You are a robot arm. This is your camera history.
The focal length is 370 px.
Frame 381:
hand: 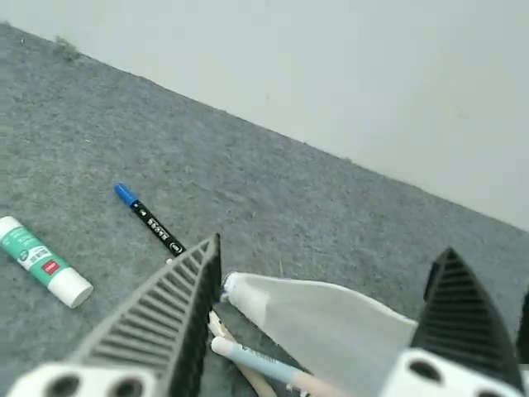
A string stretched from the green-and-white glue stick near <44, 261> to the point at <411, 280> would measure 38.0cm.
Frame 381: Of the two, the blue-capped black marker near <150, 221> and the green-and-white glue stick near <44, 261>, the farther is the blue-capped black marker.
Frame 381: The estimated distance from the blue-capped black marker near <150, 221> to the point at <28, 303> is 11.2cm.
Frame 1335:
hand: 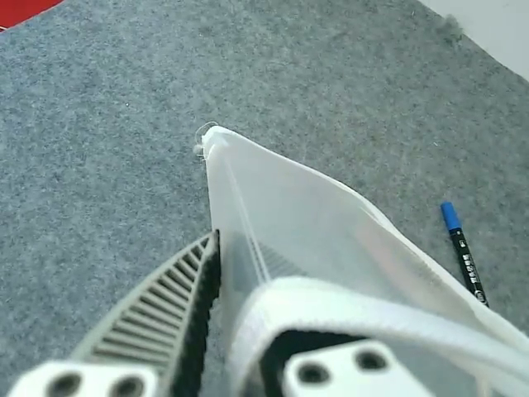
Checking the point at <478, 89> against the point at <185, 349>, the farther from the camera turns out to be the point at <478, 89>.
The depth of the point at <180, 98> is 36.9cm.
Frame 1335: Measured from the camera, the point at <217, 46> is 39.9cm away.
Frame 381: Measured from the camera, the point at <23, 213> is 30.5cm away.
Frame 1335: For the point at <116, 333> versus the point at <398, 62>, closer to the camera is the point at <116, 333>.
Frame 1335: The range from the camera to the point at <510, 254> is 34.0cm.
